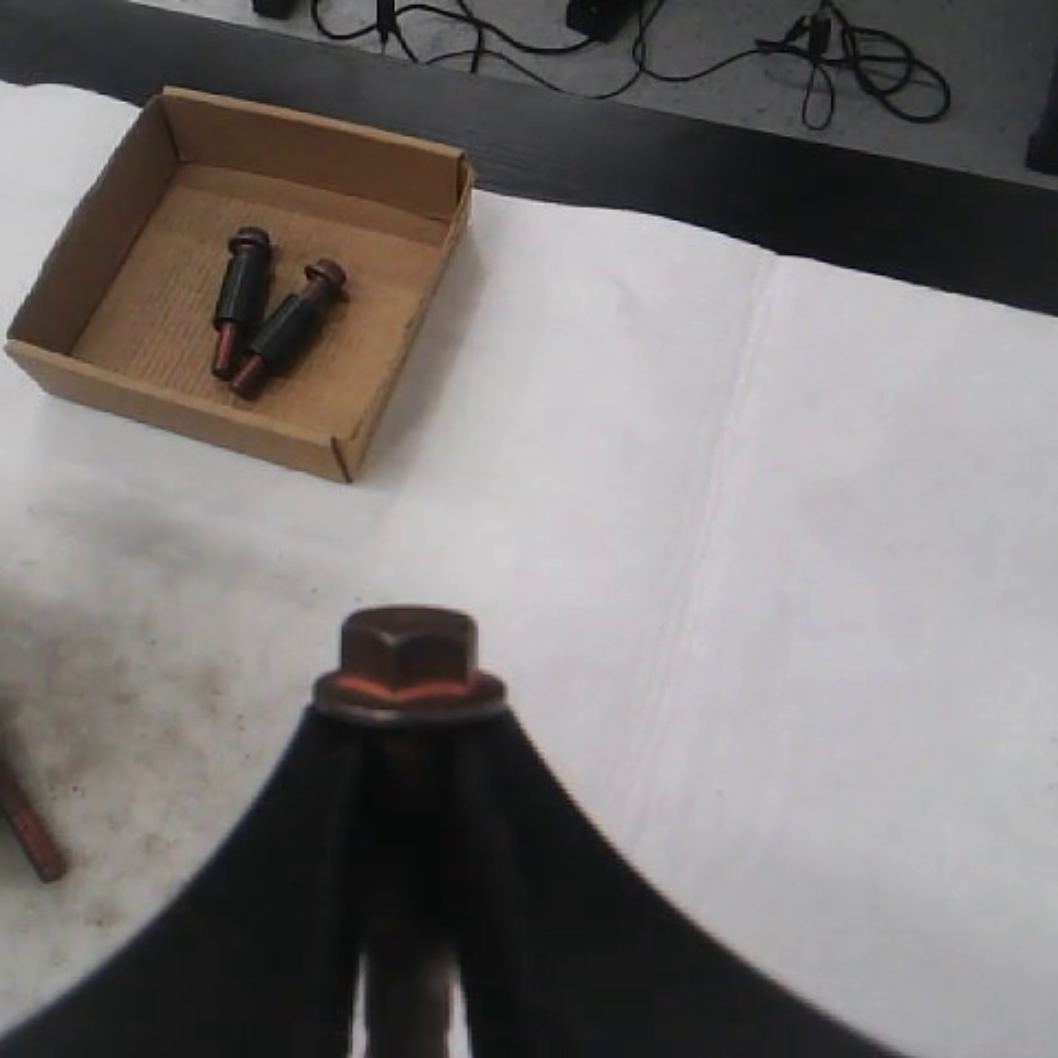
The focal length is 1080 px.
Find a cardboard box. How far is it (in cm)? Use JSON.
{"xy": [177, 402], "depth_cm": 43.6}
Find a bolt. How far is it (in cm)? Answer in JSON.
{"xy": [408, 664], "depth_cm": 11.2}
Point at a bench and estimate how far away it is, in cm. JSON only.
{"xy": [761, 554], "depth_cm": 42.6}
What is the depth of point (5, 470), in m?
0.47
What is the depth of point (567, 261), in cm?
49.4
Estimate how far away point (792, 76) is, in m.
1.49
